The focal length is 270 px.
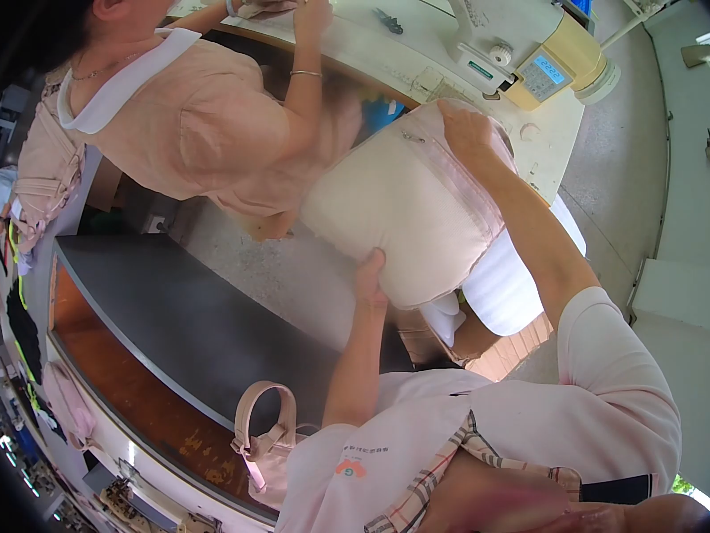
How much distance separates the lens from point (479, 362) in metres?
0.822

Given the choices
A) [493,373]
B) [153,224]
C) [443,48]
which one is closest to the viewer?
[443,48]

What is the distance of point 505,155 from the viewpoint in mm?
414

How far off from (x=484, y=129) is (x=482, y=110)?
150mm

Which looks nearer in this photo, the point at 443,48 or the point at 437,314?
the point at 443,48

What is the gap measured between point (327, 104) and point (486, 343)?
34.97 inches

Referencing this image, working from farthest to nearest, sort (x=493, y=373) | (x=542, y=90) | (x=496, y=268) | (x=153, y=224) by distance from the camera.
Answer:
(x=153, y=224) → (x=493, y=373) → (x=496, y=268) → (x=542, y=90)

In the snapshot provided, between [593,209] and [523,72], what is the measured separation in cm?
142.0

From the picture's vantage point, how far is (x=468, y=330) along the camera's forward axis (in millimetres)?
986

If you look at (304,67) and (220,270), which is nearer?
(304,67)

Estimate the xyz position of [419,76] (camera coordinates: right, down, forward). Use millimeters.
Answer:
(118, -367, 421)

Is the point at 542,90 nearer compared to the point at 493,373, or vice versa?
the point at 542,90

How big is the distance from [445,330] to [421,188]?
23.84 inches

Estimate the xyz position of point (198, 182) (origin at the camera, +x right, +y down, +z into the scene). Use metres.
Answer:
(-0.214, -0.112, 0.315)

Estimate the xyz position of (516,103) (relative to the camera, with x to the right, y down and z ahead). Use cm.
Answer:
(33.1, -34.3, 41.9)

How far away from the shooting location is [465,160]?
346 mm

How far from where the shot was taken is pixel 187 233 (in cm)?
123.8

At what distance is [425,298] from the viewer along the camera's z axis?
42.0 centimetres

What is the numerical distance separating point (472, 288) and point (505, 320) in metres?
0.132

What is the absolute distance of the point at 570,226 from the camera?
55.3 cm

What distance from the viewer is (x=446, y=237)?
1.291ft

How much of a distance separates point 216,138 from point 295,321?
1114 millimetres

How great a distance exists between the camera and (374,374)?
1.305 feet
